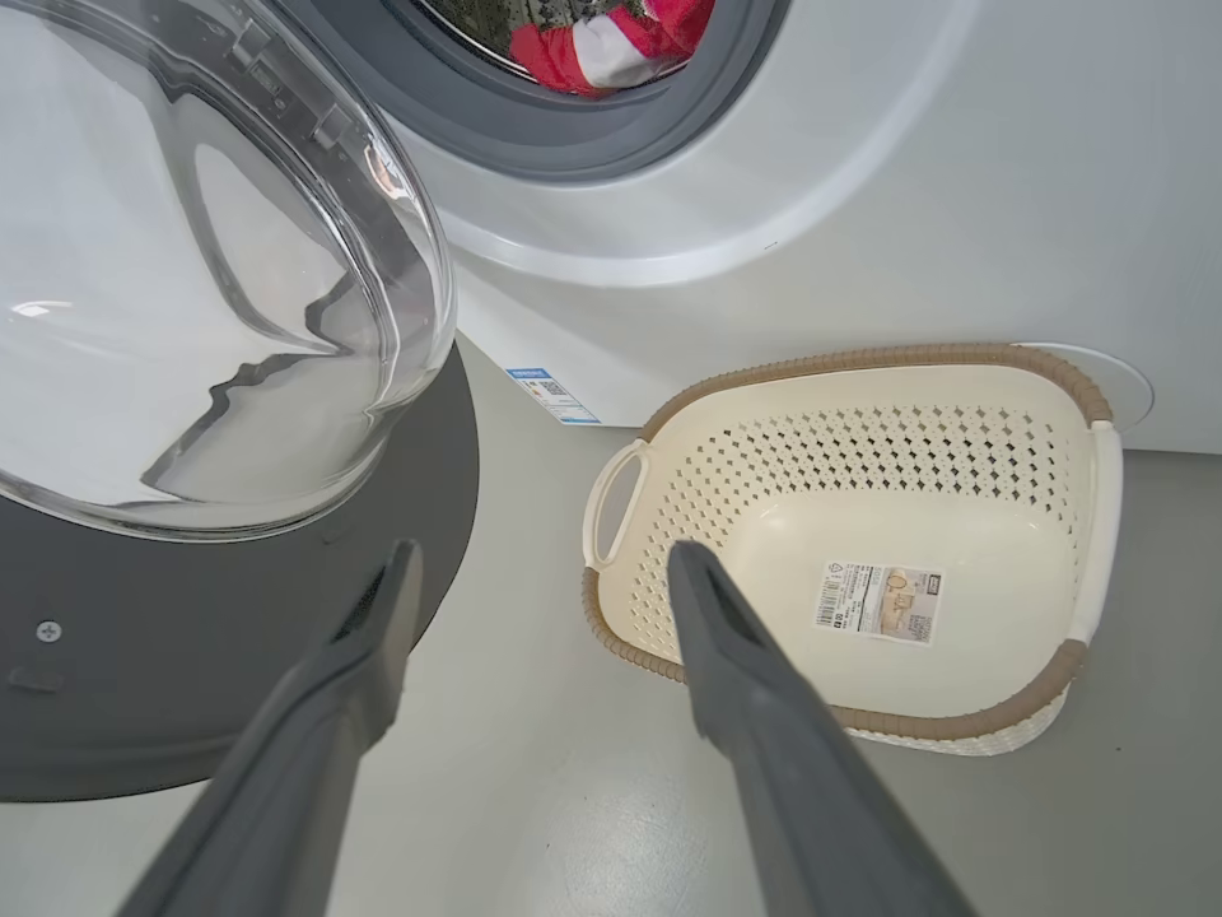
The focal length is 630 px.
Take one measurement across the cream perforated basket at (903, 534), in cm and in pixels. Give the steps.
Physical size ~ 30.7 cm
Endpoints: (601, 474), (1108, 575)
Size in pixels = sqrt((1108 - 601)**2 + (575 - 474)**2) = 517 px
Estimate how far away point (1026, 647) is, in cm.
40.0
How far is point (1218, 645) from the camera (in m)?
0.34
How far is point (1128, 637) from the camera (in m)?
0.37
